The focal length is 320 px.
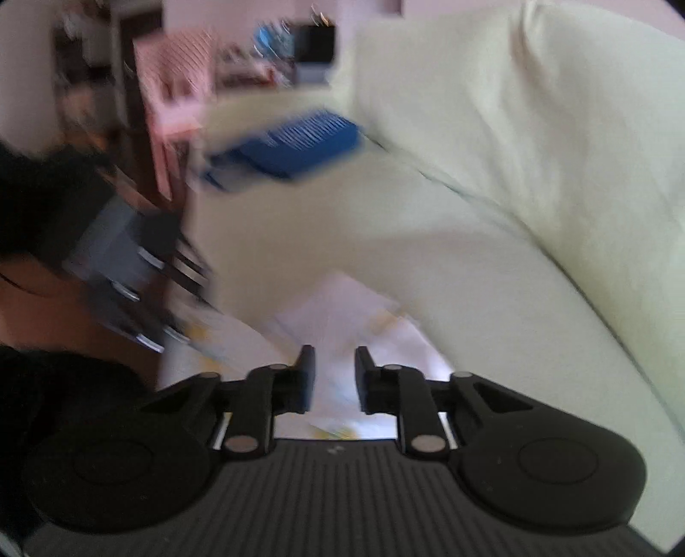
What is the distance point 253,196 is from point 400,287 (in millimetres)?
340

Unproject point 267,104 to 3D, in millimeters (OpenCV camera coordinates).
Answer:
(-237, -621, 995)

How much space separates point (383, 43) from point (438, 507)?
966 millimetres

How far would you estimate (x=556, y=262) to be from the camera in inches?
16.96

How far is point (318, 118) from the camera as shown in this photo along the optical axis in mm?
754

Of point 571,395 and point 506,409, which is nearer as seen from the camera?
point 506,409

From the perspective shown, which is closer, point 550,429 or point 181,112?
point 550,429

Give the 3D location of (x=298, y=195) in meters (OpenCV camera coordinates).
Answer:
(-0.069, -0.160, 0.587)

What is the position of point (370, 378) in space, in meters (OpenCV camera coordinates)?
(0.011, 0.032, 0.101)

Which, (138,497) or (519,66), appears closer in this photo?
(138,497)

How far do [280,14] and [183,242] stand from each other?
3.06 m

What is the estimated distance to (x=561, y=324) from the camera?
1.124 feet

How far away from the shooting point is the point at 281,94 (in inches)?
40.31

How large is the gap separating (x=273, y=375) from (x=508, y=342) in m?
0.32

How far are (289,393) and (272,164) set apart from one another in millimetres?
606

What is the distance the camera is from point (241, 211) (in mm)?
539

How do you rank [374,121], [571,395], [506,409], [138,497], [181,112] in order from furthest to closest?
[181,112] → [374,121] → [571,395] → [506,409] → [138,497]

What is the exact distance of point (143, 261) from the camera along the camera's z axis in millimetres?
220

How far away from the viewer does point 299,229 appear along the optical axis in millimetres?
501

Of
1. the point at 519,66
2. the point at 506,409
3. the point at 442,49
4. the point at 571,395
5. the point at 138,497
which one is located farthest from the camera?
the point at 442,49

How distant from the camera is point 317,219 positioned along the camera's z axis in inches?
20.69

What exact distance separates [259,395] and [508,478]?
62mm

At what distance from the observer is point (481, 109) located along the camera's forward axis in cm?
48.8
